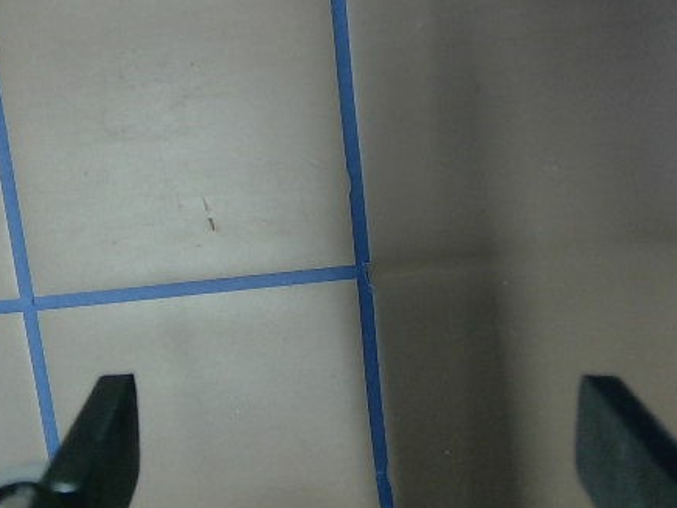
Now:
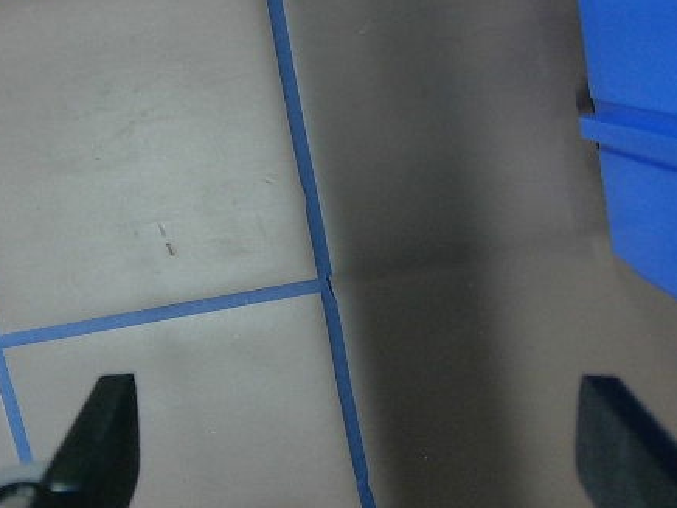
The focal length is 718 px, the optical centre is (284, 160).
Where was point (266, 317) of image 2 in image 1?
[301, 299]
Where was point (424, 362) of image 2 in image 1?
[453, 356]
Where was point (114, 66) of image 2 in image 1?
[173, 38]
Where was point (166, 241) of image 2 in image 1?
[209, 216]
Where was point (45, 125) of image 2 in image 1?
[101, 91]
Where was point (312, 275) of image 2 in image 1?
[350, 261]
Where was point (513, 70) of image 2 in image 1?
[564, 73]
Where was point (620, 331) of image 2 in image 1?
[649, 340]
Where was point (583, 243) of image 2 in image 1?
[619, 249]
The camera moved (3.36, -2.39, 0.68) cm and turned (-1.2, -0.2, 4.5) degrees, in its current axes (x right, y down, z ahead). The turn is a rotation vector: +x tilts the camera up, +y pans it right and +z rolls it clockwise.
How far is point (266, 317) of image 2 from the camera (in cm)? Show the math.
Match in image 1: (301, 299)
Lens distortion: small
Corrected for the turn = (301, 299) rotated by (1.2, 0.2, -4.5) degrees = (314, 282)
Parallax in x = 314 - 266 = 48 px
Pixels from centre = 314 - 284 = 30 px
Depth = (focal length * move right - pixels from centre * move ahead) / parallax = (718 * 3.36 - 30 * 0.68) / 48 = (2412.48 - 20.4) / 48 = 2392.08 / 48 = 49.8 cm
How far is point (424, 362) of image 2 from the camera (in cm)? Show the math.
Match in image 1: (453, 356)
Lens distortion: small
Corrected for the turn = (453, 356) rotated by (1.2, 0.2, -4.5) degrees = (469, 326)
Parallax in x = 469 - 424 = 45 px
Pixels from centre = 469 - 284 = 185 px
Depth = (focal length * move right - pixels from centre * move ahead) / parallax = (718 * 3.36 - 185 * 0.68) / 45 = (2412.48 - 125.8) / 45 = 2286.68 / 45 = 50.8 cm
